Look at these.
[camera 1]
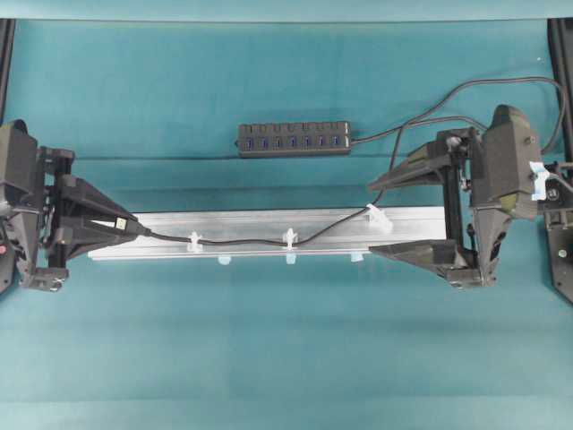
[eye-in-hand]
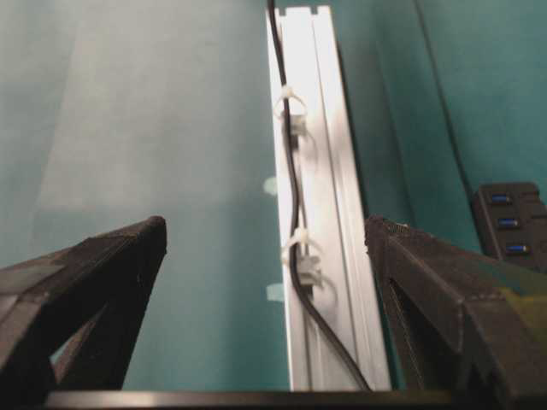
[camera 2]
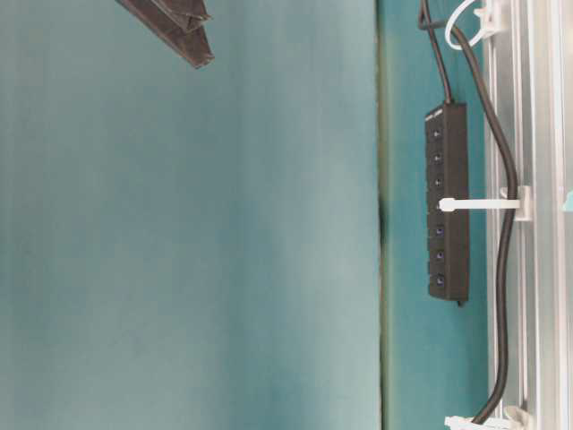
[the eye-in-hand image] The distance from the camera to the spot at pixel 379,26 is 536mm.
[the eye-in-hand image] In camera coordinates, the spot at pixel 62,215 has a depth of 428mm.
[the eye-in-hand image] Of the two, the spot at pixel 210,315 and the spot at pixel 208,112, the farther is the spot at pixel 208,112.
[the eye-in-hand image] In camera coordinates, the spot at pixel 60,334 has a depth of 93mm.
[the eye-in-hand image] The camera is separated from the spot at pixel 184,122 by 477mm.
